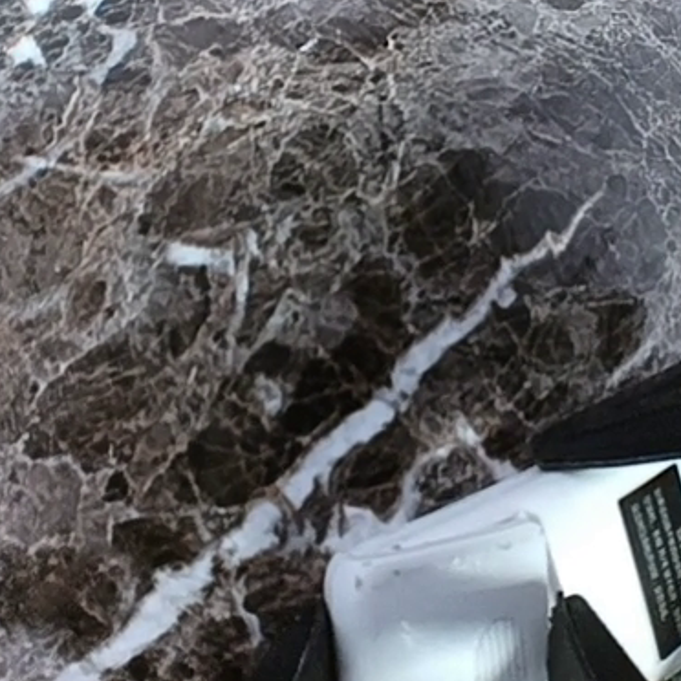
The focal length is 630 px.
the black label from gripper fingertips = 4.5 cm
